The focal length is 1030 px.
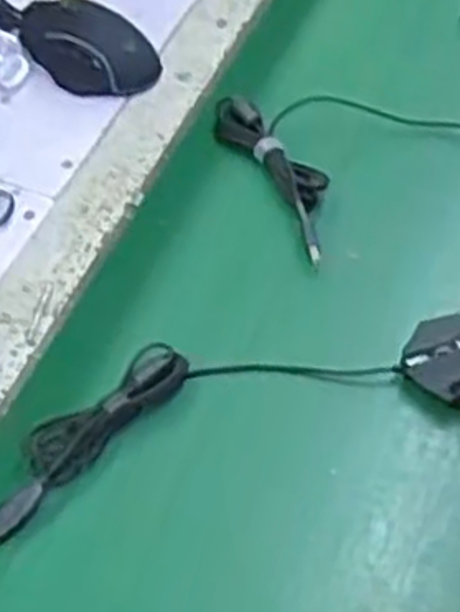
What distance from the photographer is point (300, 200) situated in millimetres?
739

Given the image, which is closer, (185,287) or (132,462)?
(132,462)

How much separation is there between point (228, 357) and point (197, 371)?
0.025m

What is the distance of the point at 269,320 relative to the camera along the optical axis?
27.41 inches

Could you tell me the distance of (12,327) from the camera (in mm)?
691

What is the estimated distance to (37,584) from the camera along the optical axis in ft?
1.896

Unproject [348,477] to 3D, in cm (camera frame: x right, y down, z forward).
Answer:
(7.3, 10.5, 62.4)

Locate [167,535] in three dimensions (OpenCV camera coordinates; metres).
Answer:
(-0.037, 0.134, 0.595)

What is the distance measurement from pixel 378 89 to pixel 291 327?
0.729 feet

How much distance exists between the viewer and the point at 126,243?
2.481 feet

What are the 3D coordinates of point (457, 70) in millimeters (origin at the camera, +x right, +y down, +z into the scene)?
(179, -182, 826)

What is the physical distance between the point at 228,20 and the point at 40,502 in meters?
0.449

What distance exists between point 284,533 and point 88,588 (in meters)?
0.118

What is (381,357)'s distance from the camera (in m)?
0.671

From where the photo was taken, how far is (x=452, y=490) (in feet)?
2.014

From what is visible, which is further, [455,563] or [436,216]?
[436,216]

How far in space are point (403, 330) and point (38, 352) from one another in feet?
0.793

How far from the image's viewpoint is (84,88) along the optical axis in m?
0.816

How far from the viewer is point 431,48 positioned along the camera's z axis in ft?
2.752

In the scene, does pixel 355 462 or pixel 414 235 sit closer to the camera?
pixel 355 462

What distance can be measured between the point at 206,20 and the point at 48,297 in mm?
298
